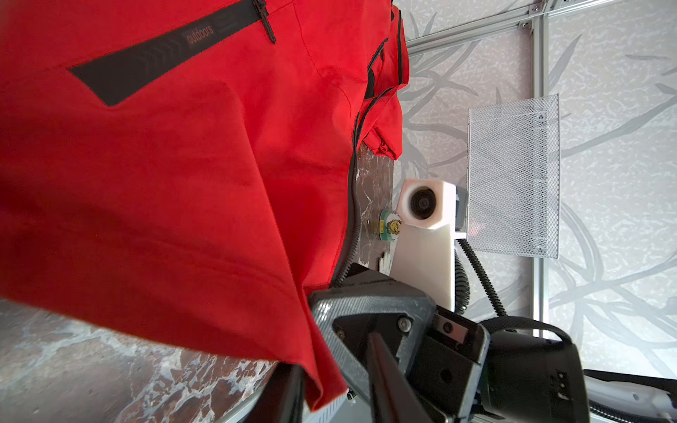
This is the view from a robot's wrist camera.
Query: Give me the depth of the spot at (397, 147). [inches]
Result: approx. 20.4 in
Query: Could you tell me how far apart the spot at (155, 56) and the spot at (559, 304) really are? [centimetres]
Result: approx. 85.5 cm
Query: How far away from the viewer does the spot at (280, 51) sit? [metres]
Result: approx. 0.228 m
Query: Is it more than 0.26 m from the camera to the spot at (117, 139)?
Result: no
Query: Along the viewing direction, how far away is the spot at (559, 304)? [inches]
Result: approx. 23.3 in
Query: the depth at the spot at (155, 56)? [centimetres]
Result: approx. 13.4 cm
